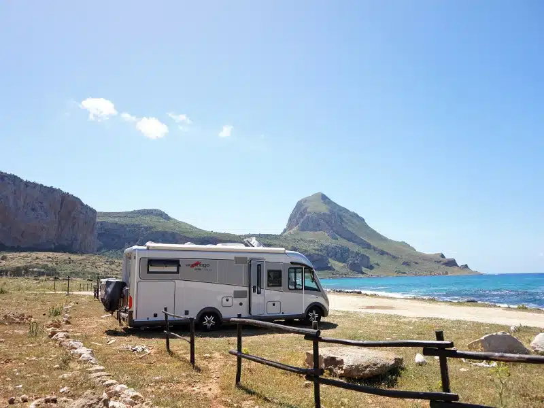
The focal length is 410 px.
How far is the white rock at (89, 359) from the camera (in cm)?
854.7
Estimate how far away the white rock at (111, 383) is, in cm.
678.9
